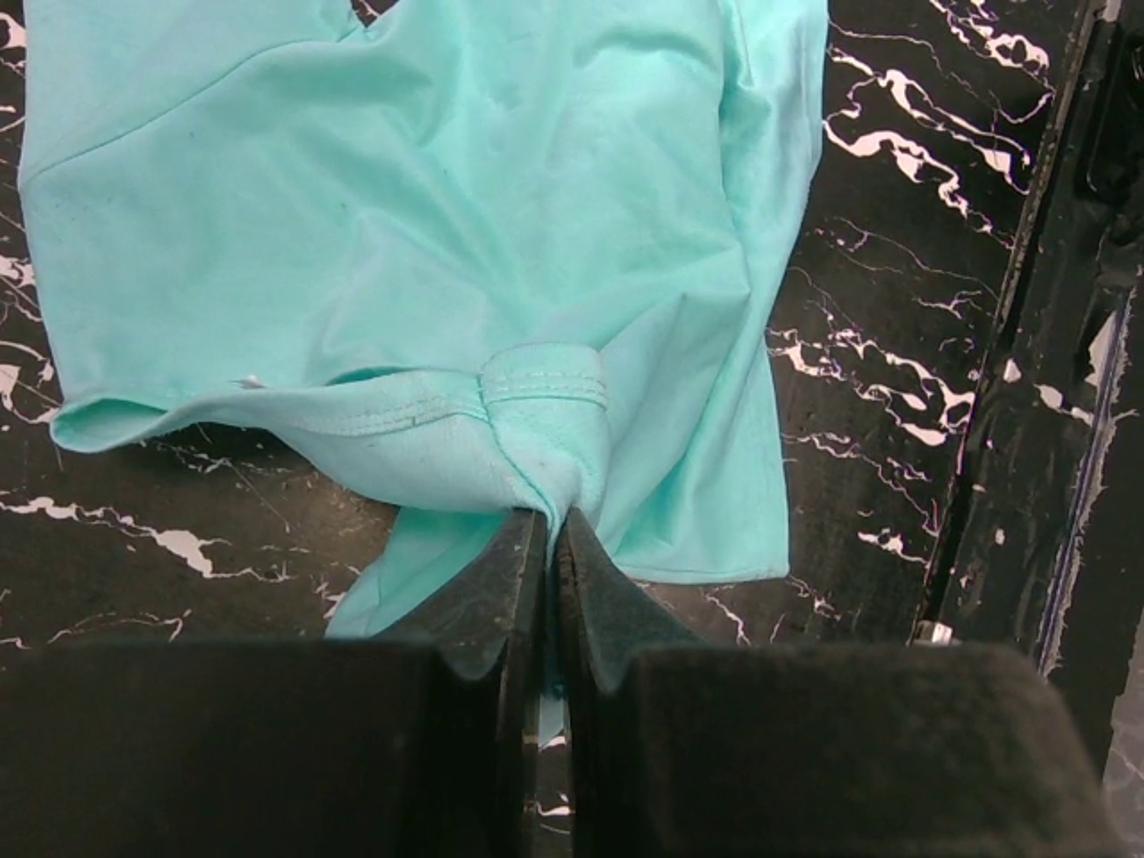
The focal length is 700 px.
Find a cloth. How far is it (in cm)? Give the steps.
Position in the image: (458, 245)
Edge pixels: (45, 317), (765, 317)
Size in pixels = 765 − 45 = 720 px
Physical size ≈ 32.2 cm
Distance = focal length × physical size ÷ size in pixels = 700 × 32.2 ÷ 720 = 31.3 cm
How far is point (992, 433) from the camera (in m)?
0.39
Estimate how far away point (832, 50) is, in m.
0.40
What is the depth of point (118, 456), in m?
0.30
